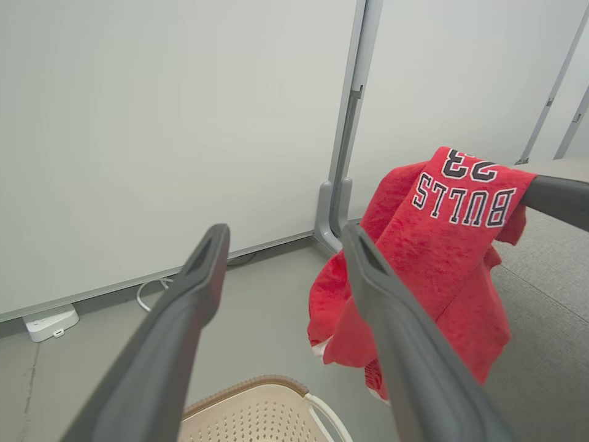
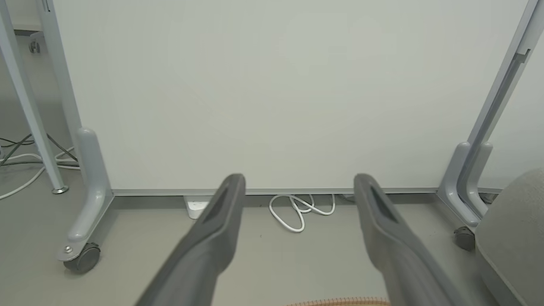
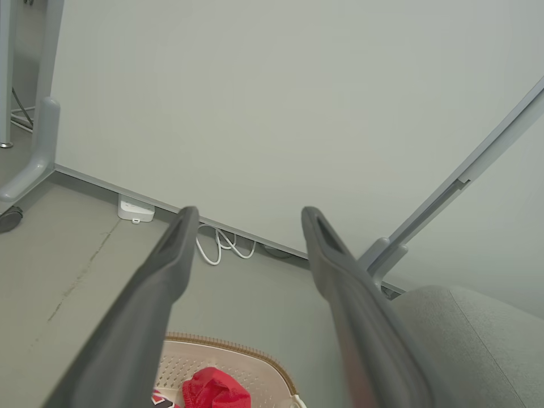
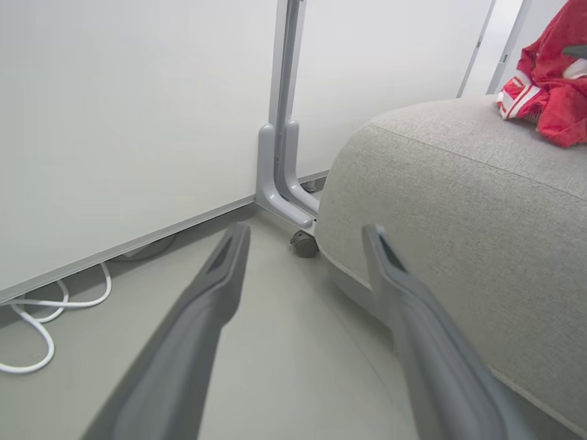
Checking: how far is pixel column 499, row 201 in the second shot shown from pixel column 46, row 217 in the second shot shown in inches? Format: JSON {"value_in": 41.8}
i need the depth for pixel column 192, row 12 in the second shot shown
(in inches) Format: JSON {"value_in": 22.3}
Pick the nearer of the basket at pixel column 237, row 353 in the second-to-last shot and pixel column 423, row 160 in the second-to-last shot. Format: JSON {"value": "basket at pixel column 237, row 353 in the second-to-last shot"}
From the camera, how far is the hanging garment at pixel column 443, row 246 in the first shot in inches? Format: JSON {"value_in": 8.0}
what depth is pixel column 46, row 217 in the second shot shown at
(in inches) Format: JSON {"value_in": 30.5}
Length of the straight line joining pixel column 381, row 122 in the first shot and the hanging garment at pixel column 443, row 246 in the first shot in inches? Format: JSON {"value_in": 28.8}
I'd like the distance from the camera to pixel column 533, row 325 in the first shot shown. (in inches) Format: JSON {"value_in": 14.8}
